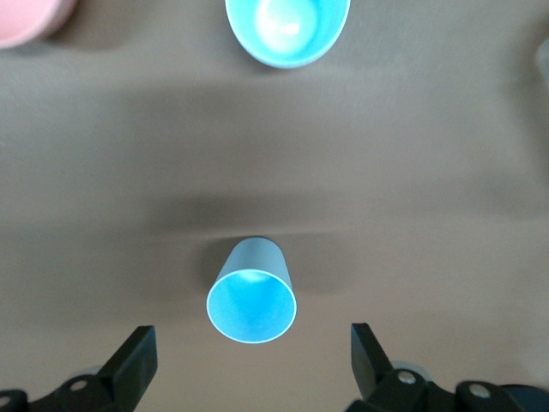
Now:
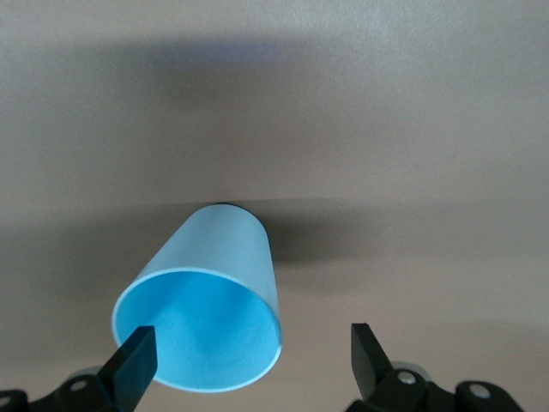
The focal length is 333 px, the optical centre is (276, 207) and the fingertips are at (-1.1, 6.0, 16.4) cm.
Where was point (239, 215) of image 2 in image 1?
[267, 243]
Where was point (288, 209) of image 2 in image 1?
[295, 239]
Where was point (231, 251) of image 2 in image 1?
[266, 261]
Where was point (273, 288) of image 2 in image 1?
[290, 285]
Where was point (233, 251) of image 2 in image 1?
[269, 262]
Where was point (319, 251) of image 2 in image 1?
[316, 265]
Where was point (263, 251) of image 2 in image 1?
[283, 264]
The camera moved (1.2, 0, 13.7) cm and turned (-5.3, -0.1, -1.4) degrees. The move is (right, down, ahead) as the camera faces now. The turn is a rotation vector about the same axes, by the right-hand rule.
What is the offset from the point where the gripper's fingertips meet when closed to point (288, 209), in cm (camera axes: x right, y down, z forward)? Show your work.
Match in image 1: (295, 239)
Lens distortion: small
Corrected for the turn = (295, 239) rotated by (5.3, 0.1, 1.4) degrees = (295, 209)
Parallax in x = 295 - 288 = 7 px, too small to triangulate
Estimated depth: about 20.9 cm
Right of the camera = (x - centre x) * depth / focal length = (288 - 276) * 20.9 / 333 = 0.8 cm
Down from the camera = (y - centre y) * depth / focal length = (209 - 207) * 20.9 / 333 = 0.1 cm
From the fingertips = (right, down, depth) - fingertips = (0.8, 0.1, 20.9) - (-1.1, 6.0, 16.4) = (1.9, -5.9, 4.5) cm
Between the fingers? no
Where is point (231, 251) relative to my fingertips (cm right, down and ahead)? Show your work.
Match in image 1: (266, 261)
Lens distortion: small
Corrected for the turn = (266, 261) rotated by (5.3, 0.1, 1.4) degrees = (266, 230)
Parallax in x = 266 - 231 = 35 px
Pixels from centre = 266 - 276 = -10 px
Depth = (focal length * move right - pixels from centre * move ahead) / parallax = (333 * 1.2 - (-10) * 13.7) / 35 = (399.6 - (-137)) / 35 = 536.6 / 35 = 15.3 cm
Right of the camera = (x - centre x) * depth / focal length = (231 - 276) * 15.3 / 333 = -2.1 cm
Down from the camera = (y - centre y) * depth / focal length = (251 - 207) * 15.3 / 333 = 2.0 cm
From the fingertips = (right, down, depth) - fingertips = (-2.1, 2.0, 15.3) - (-1.1, 6.0, 16.4) = (-1.0, -4.0, -1.1) cm
Between the fingers? no
